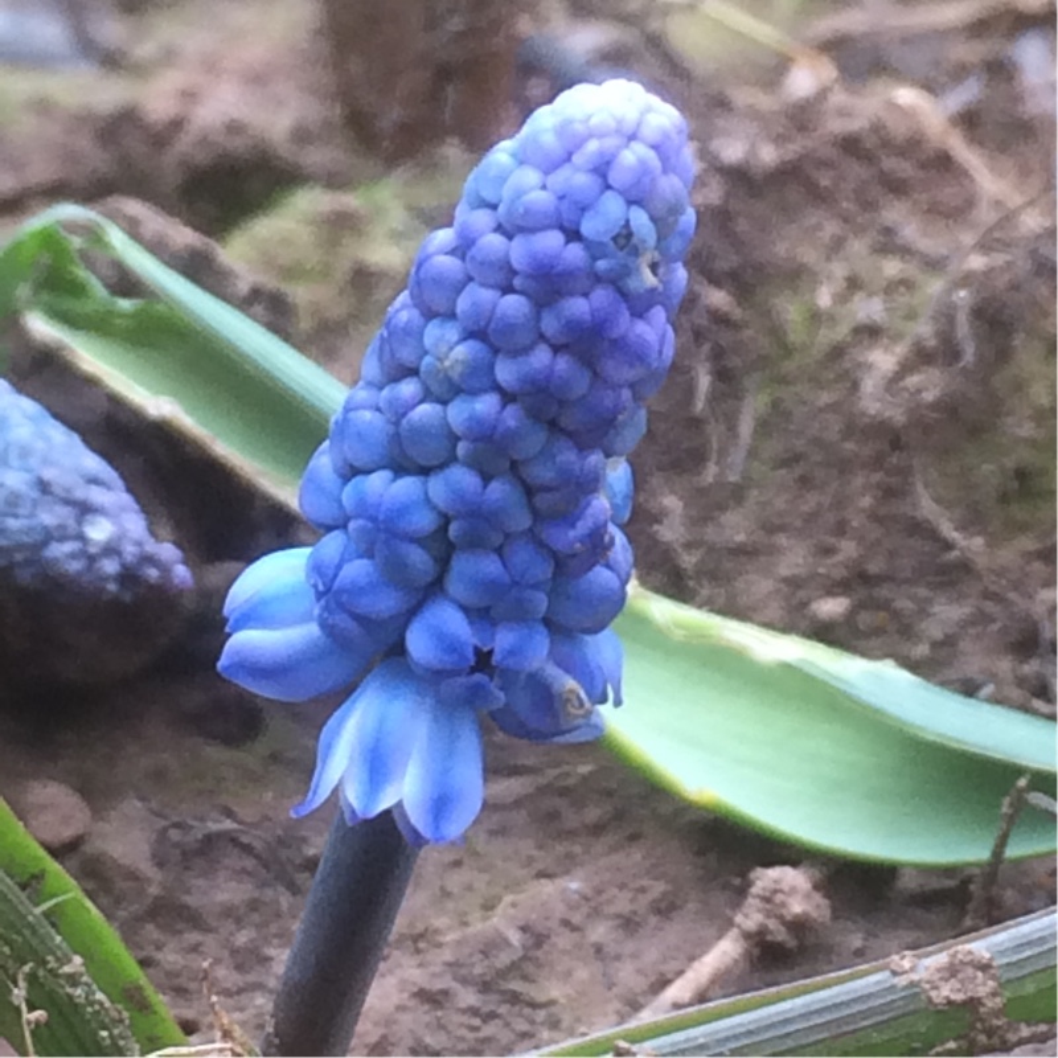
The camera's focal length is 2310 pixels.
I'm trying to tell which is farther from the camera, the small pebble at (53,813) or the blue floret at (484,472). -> The small pebble.
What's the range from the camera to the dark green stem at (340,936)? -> 11.1 centimetres.
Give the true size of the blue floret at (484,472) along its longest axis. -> 3.4 centimetres.
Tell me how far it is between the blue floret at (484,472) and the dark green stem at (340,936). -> 2.6 centimetres.
